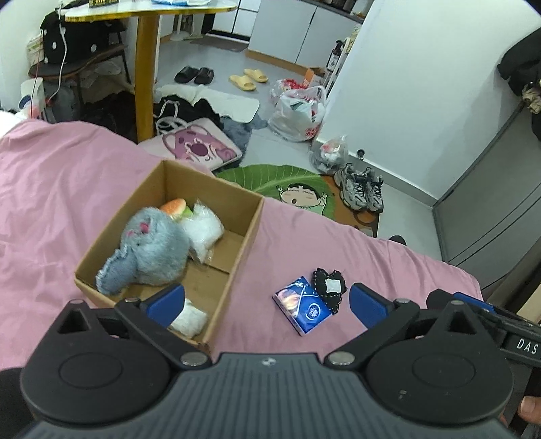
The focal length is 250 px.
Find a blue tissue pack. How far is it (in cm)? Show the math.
Pixel: (299, 301)
Endpoints: (286, 316), (317, 293)
Apparent size = √((317 − 286)² + (316 − 293)²) = 39 px
True size ≈ 5.3 cm
Depth = focal length × true size / apparent size = 250 × 5.3 / 39 = 34.0 cm
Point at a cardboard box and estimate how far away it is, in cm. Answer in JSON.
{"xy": [207, 284], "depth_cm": 32.2}
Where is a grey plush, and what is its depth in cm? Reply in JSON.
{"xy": [155, 246], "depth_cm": 24.9}
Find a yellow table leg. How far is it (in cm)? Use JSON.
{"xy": [147, 26], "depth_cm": 53.7}
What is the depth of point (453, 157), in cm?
110.2
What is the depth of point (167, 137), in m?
0.936
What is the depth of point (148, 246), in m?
0.251
